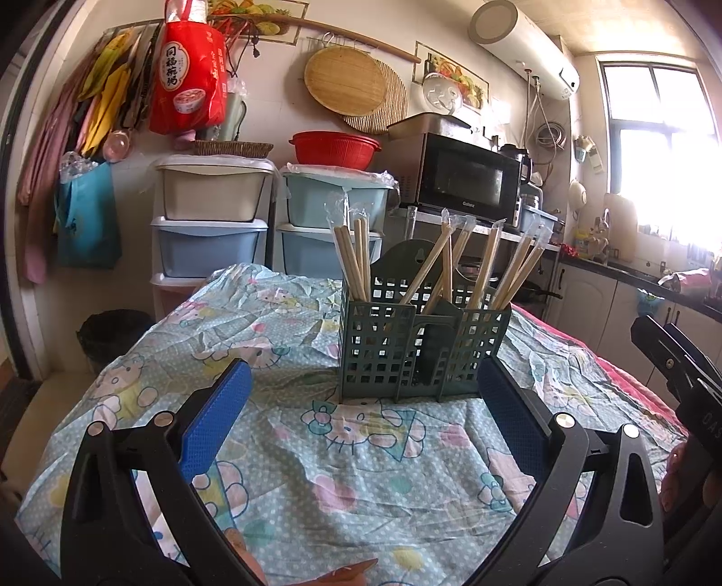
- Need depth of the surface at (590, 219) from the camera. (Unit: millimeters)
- 1461 millimeters
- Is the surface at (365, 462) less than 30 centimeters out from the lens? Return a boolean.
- True
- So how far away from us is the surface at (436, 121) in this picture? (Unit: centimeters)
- 82 centimeters
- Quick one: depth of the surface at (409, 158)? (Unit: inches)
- 35 inches
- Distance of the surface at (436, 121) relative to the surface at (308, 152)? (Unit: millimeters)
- 456 millimeters
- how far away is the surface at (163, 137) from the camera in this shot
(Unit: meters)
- 0.71 meters
